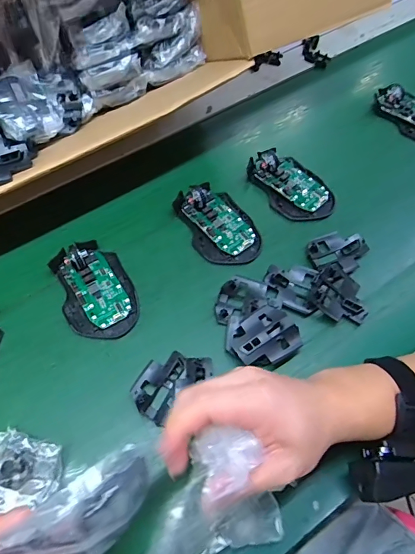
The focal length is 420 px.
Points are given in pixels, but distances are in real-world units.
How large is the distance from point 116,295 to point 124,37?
0.294 meters

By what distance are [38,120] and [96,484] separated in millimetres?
361

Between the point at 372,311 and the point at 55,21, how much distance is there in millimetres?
451

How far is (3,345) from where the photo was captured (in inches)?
16.33

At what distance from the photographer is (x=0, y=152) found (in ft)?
1.299

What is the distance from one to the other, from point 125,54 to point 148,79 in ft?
0.137

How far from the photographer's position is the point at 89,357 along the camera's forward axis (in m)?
0.413

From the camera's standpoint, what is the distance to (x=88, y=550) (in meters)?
0.238

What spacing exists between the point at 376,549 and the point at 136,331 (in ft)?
1.141

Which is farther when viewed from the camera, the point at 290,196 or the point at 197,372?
the point at 290,196

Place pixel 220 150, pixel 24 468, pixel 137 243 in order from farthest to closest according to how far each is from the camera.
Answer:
1. pixel 220 150
2. pixel 137 243
3. pixel 24 468

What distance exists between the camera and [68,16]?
1.483ft

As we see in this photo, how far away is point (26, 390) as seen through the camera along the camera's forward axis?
0.398 meters

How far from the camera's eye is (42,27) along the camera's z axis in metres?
0.445

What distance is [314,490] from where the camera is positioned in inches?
13.84

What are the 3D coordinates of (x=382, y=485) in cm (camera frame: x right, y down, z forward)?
(13.2, 15.7, 31.3)

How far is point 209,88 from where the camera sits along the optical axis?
0.451m

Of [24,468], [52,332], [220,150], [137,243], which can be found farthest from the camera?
[220,150]

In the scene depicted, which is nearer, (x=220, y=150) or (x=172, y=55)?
(x=172, y=55)

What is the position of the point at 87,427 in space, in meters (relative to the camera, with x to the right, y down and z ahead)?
(-0.112, 0.141, 0.388)

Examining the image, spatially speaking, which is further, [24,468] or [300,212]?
[300,212]

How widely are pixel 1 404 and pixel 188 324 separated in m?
0.193

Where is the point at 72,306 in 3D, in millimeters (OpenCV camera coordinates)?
(-141, 31, 435)
